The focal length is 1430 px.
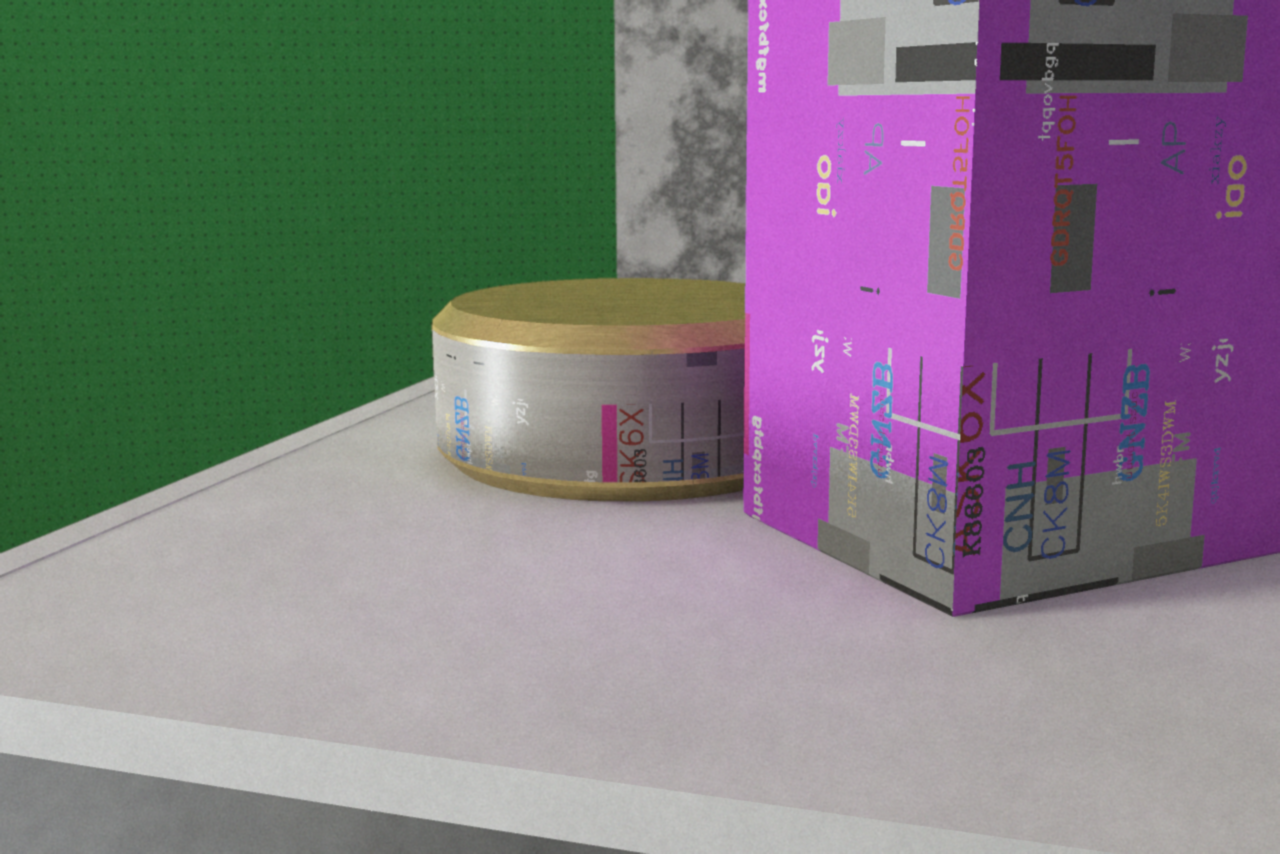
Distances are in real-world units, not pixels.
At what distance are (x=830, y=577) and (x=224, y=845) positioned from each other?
0.507ft

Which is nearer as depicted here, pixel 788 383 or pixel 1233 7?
pixel 1233 7

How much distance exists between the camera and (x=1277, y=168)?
0.228 metres

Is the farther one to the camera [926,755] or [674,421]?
[674,421]

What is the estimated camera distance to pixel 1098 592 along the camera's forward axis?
0.749ft

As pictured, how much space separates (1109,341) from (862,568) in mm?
54

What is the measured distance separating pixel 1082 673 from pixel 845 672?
3.2 centimetres

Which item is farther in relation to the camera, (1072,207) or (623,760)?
(1072,207)

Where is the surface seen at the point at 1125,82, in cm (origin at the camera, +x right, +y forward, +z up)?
(7.2, 21.1, 5.1)

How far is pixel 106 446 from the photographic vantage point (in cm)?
279.8

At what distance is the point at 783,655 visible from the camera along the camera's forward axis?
0.203 metres

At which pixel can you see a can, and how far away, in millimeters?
(595, 388), 274 millimeters

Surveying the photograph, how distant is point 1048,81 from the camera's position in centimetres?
20.5

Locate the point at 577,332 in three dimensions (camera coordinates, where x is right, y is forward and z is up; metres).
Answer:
(-0.012, 0.275, 0.018)

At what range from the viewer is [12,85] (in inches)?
103.29

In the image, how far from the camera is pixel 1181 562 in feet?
0.775

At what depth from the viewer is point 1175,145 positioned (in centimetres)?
21.8

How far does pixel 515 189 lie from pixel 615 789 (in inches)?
109.11
